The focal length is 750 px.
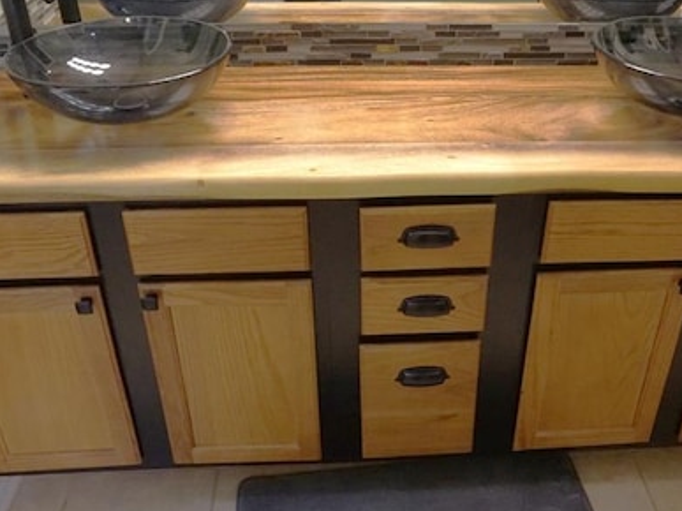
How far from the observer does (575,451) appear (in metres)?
1.77

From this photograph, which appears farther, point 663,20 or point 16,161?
point 663,20

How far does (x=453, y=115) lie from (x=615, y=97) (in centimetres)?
36

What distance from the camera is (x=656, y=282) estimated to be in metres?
1.39

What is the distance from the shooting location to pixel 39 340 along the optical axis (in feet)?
4.71

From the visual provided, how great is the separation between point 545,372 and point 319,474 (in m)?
0.59

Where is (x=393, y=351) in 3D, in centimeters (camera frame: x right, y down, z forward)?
(10, 19, 147)

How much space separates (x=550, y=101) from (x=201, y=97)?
701 mm

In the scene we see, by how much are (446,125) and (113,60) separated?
0.72 meters

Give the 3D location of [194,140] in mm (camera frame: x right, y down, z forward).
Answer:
(-260, -207, 1373)

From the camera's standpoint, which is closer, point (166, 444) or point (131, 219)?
point (131, 219)

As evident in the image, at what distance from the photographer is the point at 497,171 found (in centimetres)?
124

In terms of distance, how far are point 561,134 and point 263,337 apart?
678 millimetres

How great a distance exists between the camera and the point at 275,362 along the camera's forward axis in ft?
4.86

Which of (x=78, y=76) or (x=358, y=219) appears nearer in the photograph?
(x=358, y=219)

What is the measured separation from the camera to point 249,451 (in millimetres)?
1621

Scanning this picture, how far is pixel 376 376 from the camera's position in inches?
59.3

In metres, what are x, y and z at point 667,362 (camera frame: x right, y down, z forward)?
(0.67, 0.22, 1.50)

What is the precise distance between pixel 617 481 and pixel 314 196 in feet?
3.38

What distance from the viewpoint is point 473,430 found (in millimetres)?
1611

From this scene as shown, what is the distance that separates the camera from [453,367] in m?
1.50
